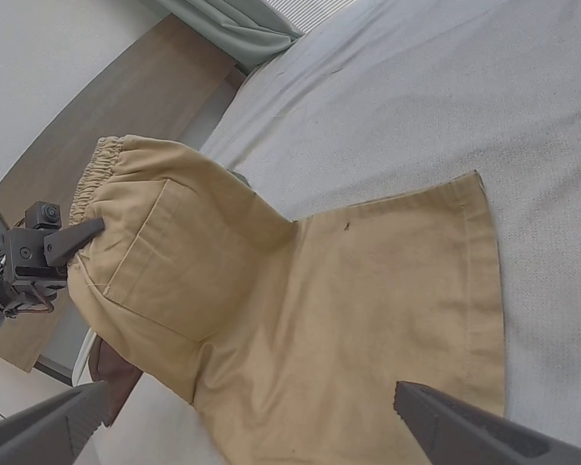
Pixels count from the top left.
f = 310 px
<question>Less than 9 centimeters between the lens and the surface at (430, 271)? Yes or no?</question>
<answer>No.</answer>
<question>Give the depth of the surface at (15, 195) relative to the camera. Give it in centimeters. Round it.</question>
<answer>It's about 72 centimeters away.</answer>
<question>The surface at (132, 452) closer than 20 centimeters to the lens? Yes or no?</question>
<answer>No.</answer>
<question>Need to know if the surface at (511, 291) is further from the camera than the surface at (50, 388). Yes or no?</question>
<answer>No.</answer>
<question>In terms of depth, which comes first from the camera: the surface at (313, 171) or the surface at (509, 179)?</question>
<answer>The surface at (509, 179), it seems.</answer>
